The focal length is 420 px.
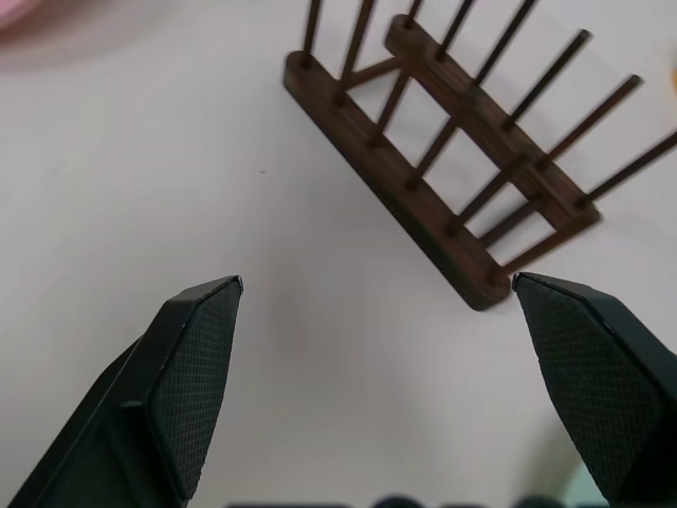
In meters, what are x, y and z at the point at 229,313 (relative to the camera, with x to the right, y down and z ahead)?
(-0.024, 0.014, 0.095)

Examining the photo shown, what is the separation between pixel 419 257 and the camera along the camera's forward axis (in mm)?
249

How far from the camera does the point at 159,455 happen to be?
0.203 ft

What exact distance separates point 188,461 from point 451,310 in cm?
19.2

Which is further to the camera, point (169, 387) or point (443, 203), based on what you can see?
point (443, 203)

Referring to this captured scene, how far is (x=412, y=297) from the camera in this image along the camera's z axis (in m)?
0.236

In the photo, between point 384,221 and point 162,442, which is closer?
point 162,442

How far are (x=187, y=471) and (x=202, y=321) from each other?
2.5 centimetres

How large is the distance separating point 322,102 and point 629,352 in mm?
230

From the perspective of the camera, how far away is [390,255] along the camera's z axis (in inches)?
9.65

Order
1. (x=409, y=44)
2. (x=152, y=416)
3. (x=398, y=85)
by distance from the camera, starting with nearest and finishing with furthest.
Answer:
1. (x=152, y=416)
2. (x=398, y=85)
3. (x=409, y=44)

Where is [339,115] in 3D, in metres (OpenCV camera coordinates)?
(0.003, -0.085, 0.257)

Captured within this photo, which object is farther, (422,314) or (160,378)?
(422,314)

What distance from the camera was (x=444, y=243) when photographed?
0.236 meters

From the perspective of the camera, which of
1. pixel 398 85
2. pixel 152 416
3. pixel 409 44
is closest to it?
pixel 152 416

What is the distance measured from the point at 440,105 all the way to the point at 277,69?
0.120 m

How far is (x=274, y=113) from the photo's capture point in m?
0.267

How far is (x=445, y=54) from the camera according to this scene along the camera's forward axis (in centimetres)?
29.9

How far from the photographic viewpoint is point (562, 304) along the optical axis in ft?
0.273

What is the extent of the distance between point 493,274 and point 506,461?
0.315 ft

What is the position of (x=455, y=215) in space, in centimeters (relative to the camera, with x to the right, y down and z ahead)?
(7.2, -2.3, 24.7)

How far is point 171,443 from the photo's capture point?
64mm
